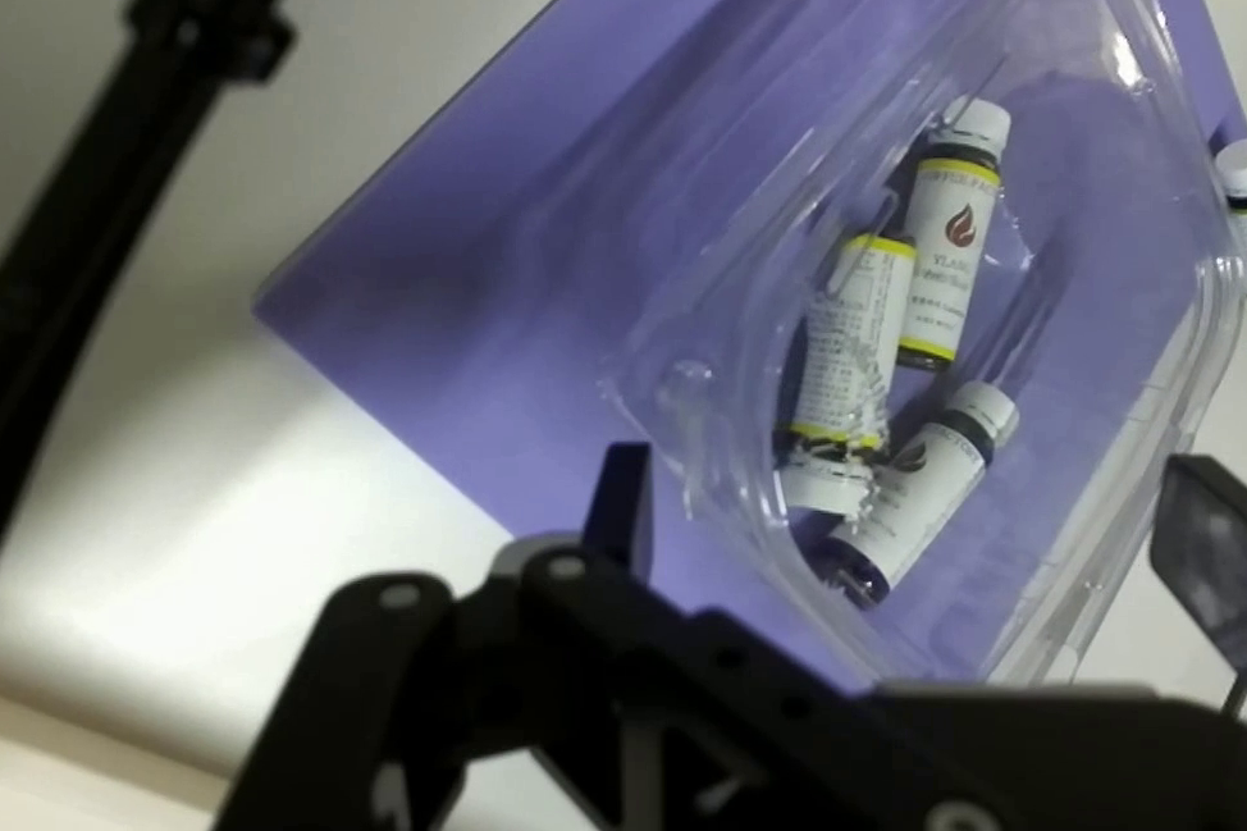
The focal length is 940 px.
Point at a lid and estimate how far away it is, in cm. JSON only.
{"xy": [976, 118], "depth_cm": 27.5}
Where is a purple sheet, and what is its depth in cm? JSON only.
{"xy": [429, 320], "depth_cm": 21.1}
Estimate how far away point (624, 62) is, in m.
0.232
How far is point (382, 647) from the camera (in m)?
0.099
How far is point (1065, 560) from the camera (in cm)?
36.5
